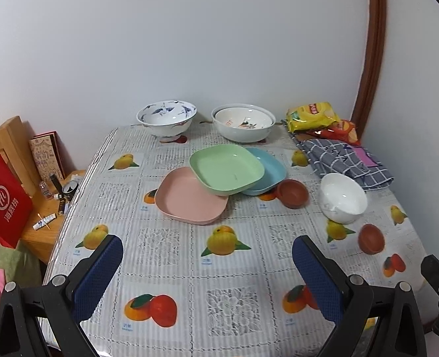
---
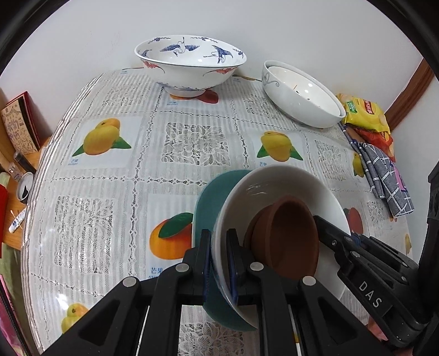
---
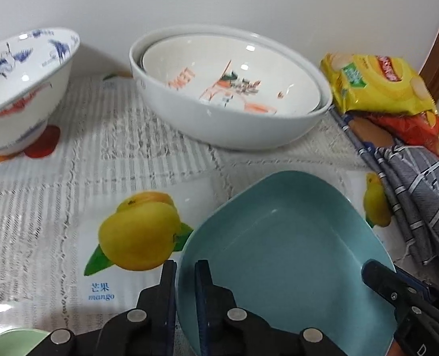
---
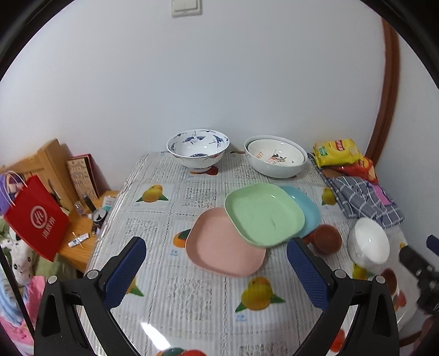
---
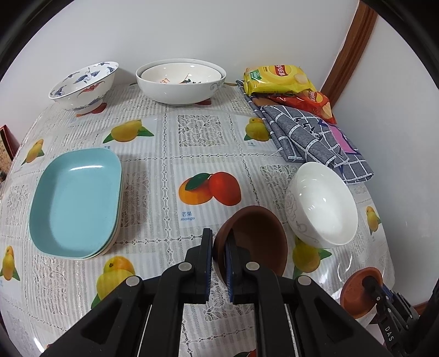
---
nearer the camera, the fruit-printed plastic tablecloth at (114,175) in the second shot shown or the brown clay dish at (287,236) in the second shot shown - The brown clay dish.
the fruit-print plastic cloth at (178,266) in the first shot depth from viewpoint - 30.7 cm.
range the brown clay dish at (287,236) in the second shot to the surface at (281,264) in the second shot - 2.4 cm.
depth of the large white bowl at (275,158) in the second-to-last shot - 52.9 cm.
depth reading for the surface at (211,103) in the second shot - 26.5 cm.
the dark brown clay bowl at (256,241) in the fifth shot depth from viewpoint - 12.9 cm.
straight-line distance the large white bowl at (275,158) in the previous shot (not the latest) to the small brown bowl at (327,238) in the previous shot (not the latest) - 31.8 cm.
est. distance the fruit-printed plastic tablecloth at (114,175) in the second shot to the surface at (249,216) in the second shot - 14.8 cm.
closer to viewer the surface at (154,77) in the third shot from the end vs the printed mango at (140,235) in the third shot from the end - The printed mango at (140,235) in the third shot from the end.
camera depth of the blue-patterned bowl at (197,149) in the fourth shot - 53.9 cm.
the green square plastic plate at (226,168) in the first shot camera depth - 44.6 cm.
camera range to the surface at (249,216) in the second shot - 12.2 cm.
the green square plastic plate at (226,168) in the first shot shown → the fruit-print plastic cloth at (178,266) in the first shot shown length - 23.1 cm.
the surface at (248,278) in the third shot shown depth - 13.6 cm.
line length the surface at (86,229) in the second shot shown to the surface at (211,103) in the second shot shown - 25.2 cm.
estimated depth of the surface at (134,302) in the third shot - 13.1 cm.
